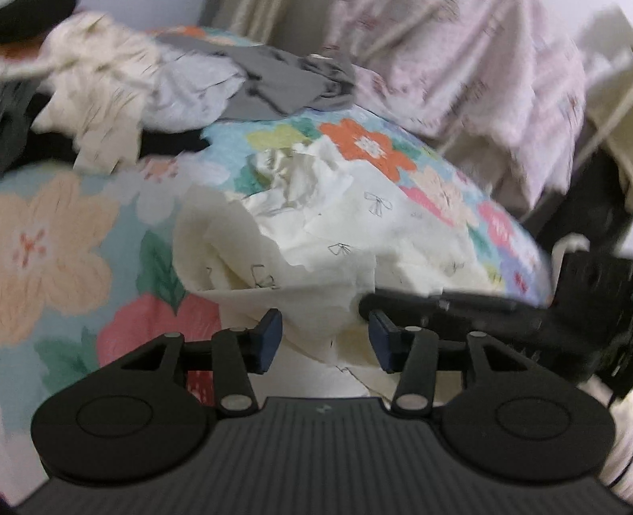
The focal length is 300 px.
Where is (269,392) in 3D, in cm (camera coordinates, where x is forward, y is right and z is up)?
(19.2, -3.3, -9.4)

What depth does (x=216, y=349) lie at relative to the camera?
0.09 metres

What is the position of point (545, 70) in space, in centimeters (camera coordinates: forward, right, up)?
(53.0, 64.9, 52.3)

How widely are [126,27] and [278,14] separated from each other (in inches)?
23.69

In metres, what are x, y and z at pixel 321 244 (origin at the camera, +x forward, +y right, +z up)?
(0.296, 0.005, 0.013)

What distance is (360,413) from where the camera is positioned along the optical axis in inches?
2.29

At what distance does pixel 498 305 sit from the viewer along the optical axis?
7.23 inches

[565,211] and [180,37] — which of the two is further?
[565,211]

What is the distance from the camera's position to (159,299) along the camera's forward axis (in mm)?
204

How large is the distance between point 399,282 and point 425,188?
26.4 centimetres

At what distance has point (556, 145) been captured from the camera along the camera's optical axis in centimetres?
62.4

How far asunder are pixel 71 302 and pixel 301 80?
49.3cm

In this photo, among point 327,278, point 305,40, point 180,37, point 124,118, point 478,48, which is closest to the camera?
point 327,278

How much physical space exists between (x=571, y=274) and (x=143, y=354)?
257mm

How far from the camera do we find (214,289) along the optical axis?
0.17 metres

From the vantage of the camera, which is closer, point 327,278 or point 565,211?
point 327,278

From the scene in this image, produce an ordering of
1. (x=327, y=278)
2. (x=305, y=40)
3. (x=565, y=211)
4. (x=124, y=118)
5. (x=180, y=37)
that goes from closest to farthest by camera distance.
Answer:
1. (x=327, y=278)
2. (x=124, y=118)
3. (x=180, y=37)
4. (x=565, y=211)
5. (x=305, y=40)

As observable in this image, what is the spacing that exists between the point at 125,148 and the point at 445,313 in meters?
0.32

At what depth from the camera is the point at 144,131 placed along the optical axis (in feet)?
0.92

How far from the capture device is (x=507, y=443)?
4.3 cm

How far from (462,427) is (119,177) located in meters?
0.32

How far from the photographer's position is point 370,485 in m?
0.04

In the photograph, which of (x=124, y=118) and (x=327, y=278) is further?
(x=124, y=118)
